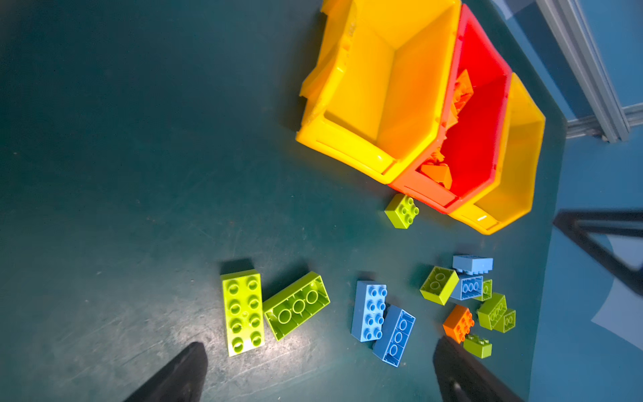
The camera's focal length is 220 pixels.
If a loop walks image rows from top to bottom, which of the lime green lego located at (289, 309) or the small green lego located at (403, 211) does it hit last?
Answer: the lime green lego
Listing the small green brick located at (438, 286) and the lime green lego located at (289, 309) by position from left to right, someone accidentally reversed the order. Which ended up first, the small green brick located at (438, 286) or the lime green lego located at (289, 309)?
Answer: the small green brick
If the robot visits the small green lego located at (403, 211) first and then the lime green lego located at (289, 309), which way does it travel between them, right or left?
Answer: left
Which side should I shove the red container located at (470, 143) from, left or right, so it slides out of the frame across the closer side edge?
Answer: left
